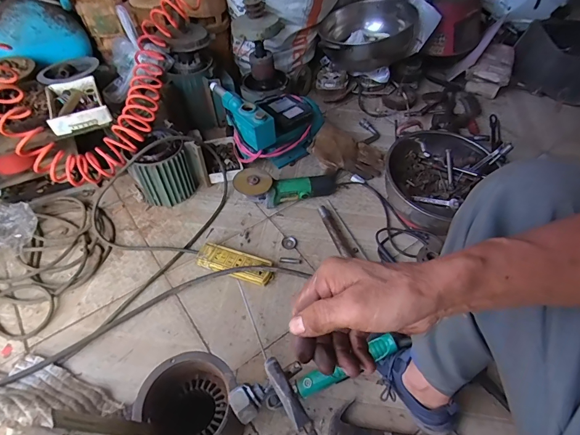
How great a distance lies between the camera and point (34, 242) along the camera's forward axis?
0.942 metres

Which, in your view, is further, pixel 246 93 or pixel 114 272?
pixel 246 93

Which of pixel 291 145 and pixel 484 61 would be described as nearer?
pixel 291 145

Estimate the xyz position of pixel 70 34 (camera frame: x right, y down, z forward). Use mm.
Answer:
(-645, -541, 1090)

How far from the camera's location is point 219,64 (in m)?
1.194

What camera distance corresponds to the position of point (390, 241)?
94.0 cm

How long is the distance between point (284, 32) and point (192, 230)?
74.1 centimetres

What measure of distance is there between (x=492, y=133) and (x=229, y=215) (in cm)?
102.3

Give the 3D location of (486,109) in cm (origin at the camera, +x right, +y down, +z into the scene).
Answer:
(80.3, -43.9, 141.3)

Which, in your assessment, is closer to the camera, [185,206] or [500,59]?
[185,206]

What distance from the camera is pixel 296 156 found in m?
1.158

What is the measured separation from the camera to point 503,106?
142.4cm

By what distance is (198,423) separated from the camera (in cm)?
56.7

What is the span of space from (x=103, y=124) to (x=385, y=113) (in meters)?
0.961

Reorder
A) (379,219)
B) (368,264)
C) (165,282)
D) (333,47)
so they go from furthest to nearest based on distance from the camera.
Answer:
(333,47), (379,219), (165,282), (368,264)

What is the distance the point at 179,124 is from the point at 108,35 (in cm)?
35.7

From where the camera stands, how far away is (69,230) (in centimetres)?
97.3

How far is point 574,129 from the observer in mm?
1305

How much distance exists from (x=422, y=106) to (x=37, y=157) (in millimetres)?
1269

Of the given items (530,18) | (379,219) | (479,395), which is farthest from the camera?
(530,18)

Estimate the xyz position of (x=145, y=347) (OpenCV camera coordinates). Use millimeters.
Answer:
(-305, 277, 778)

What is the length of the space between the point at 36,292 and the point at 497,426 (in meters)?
1.027

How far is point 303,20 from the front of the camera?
3.940ft
